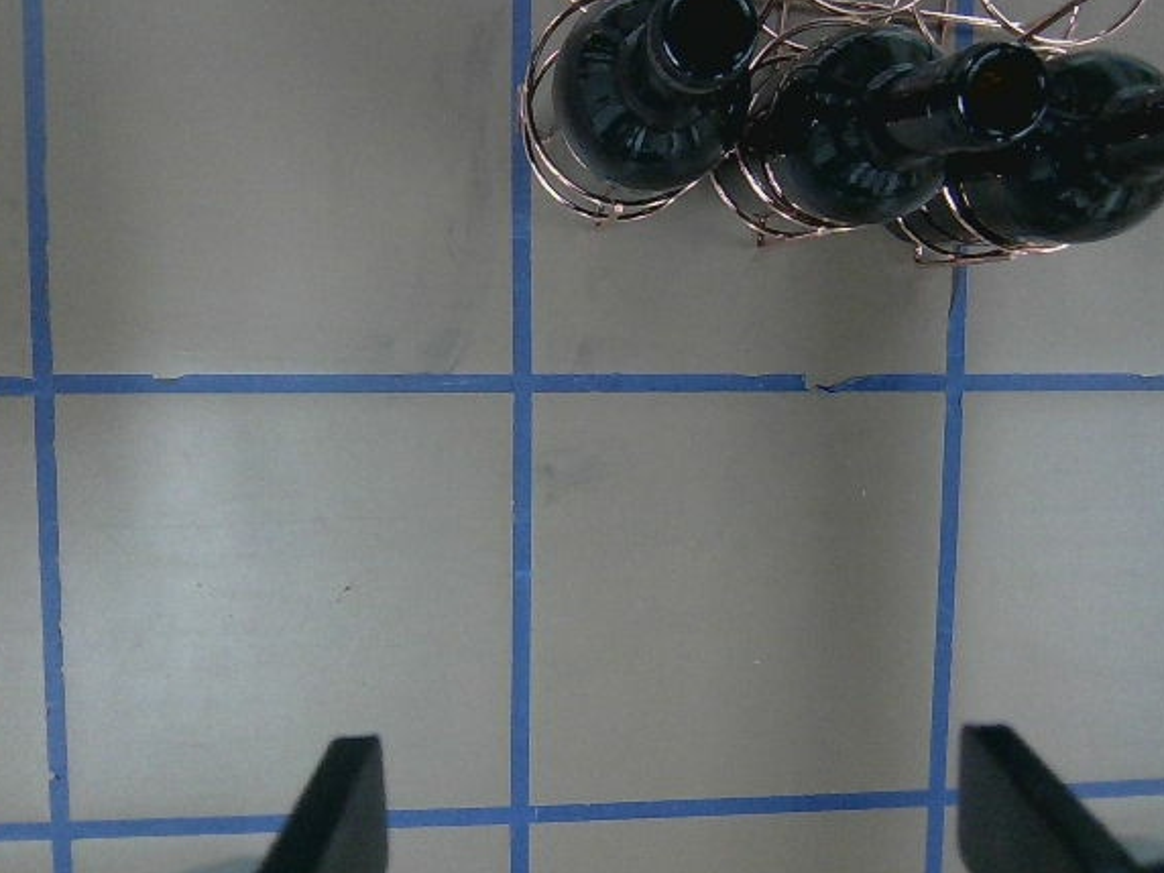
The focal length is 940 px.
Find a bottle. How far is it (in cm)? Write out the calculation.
Pixel: (859, 129)
Edges: (841, 36), (941, 179)
Apparent size = √((941 - 841)² + (179 - 36)²) = 174 px
Actual size ≈ 6.4 cm
Depth = focal length × actual size / apparent size = 940 × 6.4 / 174 = 34.6 cm
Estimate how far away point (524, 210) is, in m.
0.492
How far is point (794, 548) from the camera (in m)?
0.519
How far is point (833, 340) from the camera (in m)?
0.511
